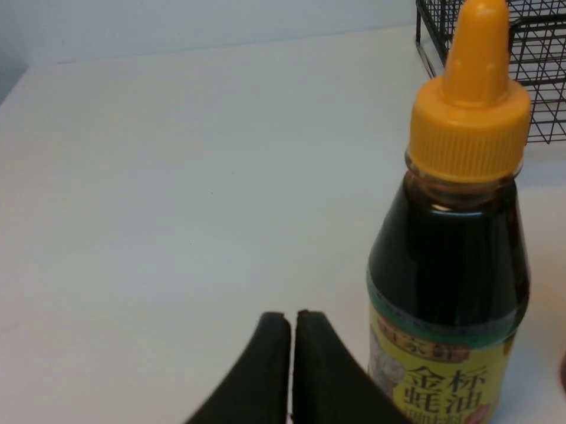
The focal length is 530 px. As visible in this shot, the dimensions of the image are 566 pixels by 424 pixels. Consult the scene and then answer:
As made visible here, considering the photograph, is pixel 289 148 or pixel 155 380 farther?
pixel 289 148

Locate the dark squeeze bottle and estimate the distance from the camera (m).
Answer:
[453,264], 0.156 m

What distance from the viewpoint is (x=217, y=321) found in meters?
0.288

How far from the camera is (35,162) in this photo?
0.424m

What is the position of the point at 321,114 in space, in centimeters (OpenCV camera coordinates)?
(3.1, -8.0, 43.5)

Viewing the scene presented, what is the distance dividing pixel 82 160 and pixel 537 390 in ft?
1.141

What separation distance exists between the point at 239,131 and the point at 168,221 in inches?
4.39

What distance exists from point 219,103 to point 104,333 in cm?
24.3

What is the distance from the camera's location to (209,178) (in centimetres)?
38.6

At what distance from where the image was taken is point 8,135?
1.510 ft

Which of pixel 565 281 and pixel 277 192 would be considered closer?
pixel 565 281

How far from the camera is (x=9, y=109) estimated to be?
19.54 inches

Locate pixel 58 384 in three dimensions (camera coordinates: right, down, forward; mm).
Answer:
(-113, 87, 269)

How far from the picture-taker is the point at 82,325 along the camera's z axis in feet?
0.971

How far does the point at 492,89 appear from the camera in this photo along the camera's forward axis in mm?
133

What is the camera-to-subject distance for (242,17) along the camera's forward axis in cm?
54.1

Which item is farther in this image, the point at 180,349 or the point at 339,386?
the point at 180,349

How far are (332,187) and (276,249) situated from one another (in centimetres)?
6.8
